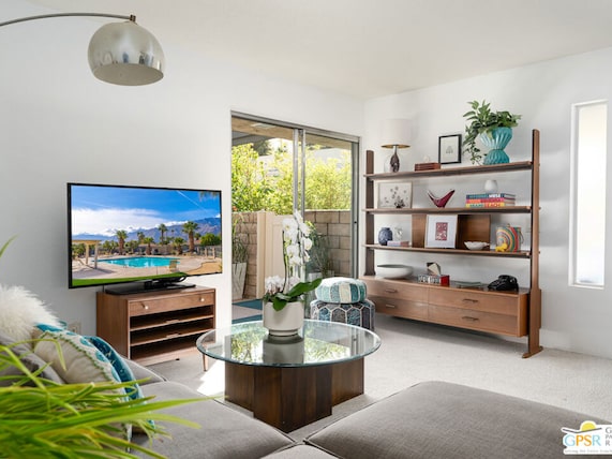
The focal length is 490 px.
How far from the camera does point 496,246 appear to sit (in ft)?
14.1

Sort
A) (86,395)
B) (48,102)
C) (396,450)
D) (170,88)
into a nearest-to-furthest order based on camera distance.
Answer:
1. (86,395)
2. (396,450)
3. (48,102)
4. (170,88)

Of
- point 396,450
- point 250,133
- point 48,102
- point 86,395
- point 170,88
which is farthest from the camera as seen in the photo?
point 250,133

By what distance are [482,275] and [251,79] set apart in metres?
2.90

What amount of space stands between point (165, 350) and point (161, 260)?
66 cm

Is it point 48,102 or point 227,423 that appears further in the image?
point 48,102

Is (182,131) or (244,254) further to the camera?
(244,254)

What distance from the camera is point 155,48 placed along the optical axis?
1961 millimetres

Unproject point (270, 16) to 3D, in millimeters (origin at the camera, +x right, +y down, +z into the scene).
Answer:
(-247, -1486, 3415)

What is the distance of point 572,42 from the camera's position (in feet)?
12.5

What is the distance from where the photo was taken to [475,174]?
15.5 ft

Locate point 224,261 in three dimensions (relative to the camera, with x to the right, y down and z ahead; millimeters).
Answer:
(-738, 287, 4444)

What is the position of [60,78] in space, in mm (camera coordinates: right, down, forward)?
(-1713, -1051, 3447)

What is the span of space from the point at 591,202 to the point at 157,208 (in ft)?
11.7

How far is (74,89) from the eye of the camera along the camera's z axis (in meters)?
3.52

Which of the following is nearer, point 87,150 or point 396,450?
point 396,450

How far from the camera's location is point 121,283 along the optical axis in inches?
143

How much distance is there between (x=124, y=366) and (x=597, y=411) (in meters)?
2.70

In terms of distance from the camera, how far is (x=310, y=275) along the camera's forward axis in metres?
5.48

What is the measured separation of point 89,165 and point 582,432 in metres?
3.39

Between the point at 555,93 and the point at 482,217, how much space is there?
1.24 meters

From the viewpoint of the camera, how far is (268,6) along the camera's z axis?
3.26 m

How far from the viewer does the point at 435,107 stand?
199 inches
